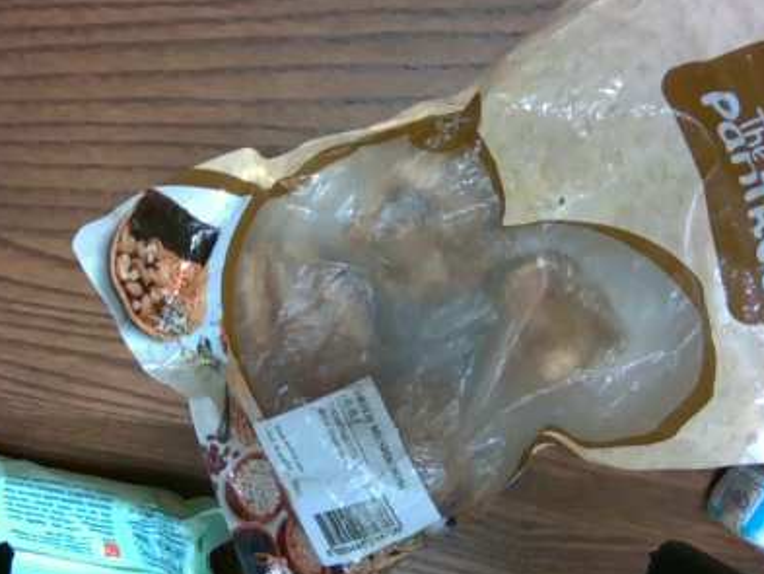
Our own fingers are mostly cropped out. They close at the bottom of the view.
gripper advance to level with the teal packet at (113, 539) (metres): 0.088
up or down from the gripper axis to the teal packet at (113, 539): down
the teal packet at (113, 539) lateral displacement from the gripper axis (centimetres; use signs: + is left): +7.6
